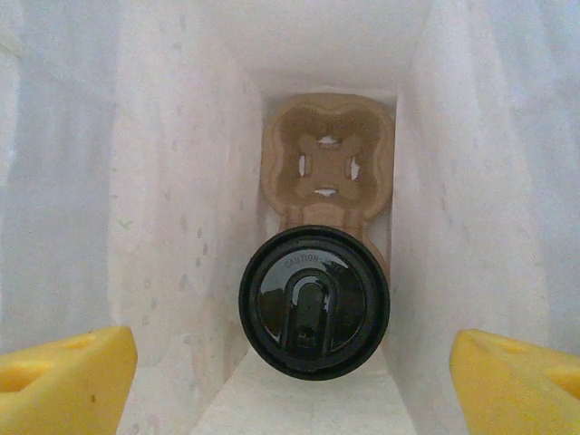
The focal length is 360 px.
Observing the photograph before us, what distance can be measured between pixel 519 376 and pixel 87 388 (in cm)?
8.7

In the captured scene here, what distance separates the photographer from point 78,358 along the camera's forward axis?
7.2 centimetres

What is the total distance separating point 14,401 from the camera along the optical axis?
0.192ft

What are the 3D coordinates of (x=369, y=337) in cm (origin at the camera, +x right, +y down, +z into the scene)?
(4.6, 6.8, 20.2)

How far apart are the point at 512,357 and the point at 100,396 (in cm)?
9.0

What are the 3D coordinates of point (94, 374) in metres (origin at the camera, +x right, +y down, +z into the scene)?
(-0.042, 0.034, 0.077)

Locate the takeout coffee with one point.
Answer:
(314, 302)

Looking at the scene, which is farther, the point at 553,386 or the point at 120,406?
the point at 120,406

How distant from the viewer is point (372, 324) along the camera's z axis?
20.1 centimetres

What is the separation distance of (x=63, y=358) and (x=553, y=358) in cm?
10.1

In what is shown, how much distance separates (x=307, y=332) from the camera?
0.204 m

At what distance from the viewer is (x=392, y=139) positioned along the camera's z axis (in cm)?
28.3

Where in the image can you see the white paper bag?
(173, 227)

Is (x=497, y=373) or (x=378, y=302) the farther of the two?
(x=378, y=302)

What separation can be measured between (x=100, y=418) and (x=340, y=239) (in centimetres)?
14.9

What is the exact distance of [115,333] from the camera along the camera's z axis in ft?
0.281

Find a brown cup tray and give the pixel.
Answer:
[326,163]

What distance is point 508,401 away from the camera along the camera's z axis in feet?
0.232

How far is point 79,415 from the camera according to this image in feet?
0.235
